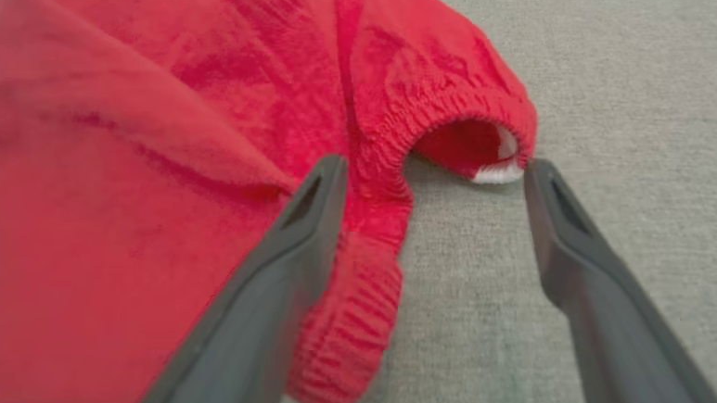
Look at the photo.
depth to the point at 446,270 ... 15 cm
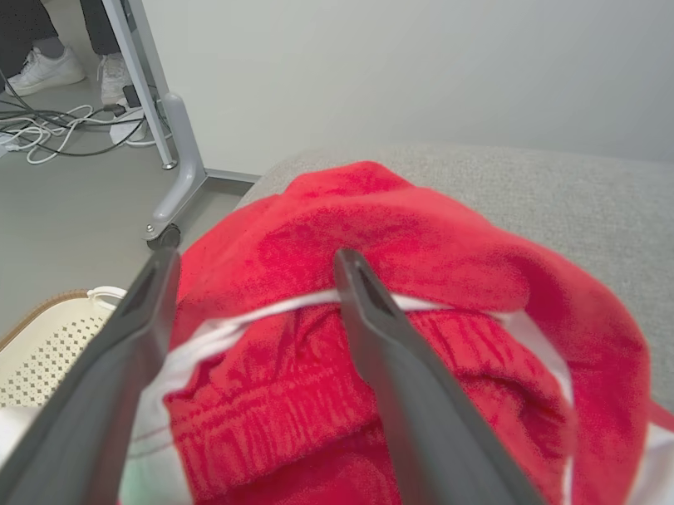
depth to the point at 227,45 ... 61 cm
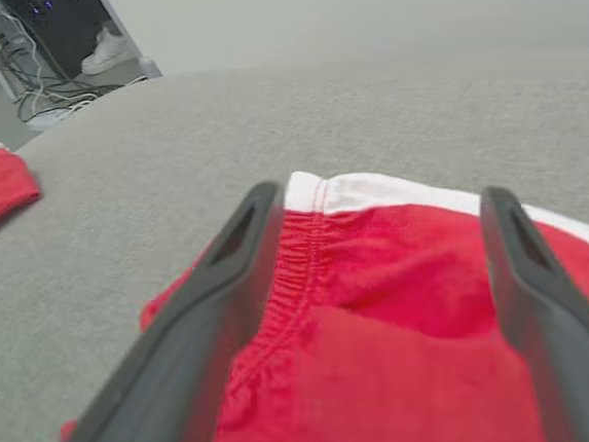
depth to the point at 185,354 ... 7 cm
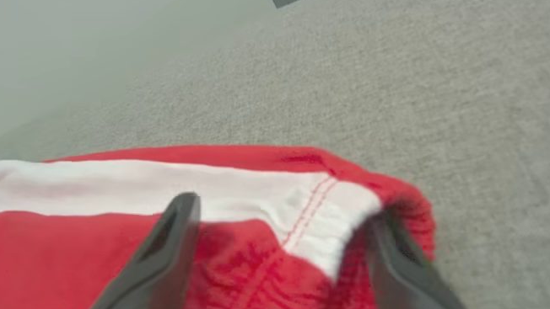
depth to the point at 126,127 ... 25 cm
